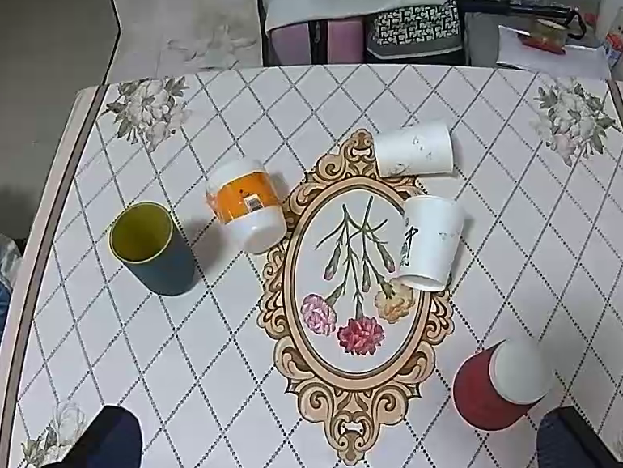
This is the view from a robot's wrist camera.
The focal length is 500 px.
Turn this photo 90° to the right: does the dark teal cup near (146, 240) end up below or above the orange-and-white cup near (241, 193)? above
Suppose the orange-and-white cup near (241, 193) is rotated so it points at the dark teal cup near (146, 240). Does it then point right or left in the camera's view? left
